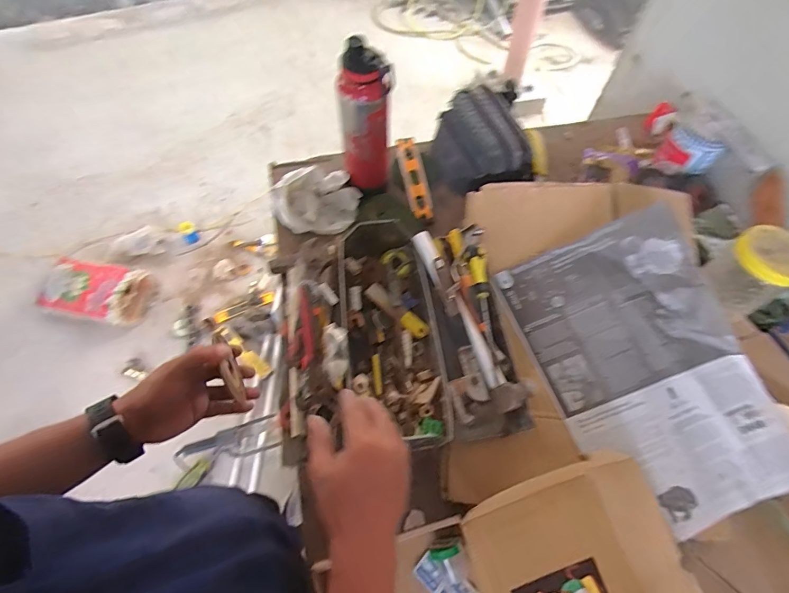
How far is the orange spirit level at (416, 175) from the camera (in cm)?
87.5
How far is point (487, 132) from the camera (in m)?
0.791
